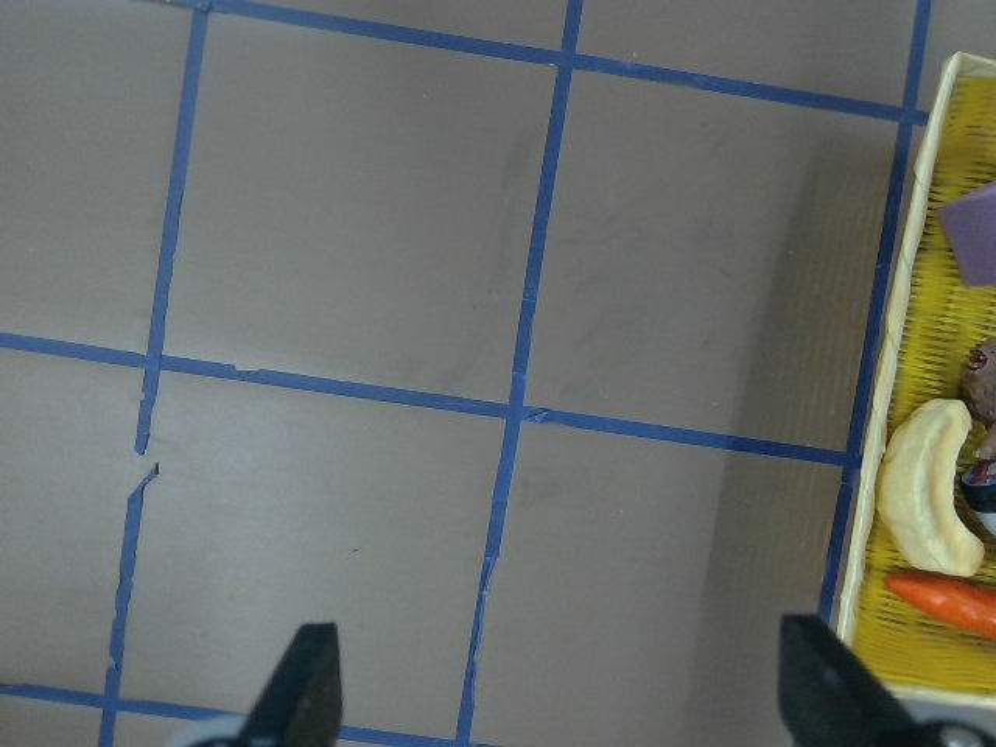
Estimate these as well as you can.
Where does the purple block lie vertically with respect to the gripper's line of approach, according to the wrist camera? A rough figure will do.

up 13 cm

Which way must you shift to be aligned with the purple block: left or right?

right

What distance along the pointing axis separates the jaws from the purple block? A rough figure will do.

roughly 31 cm

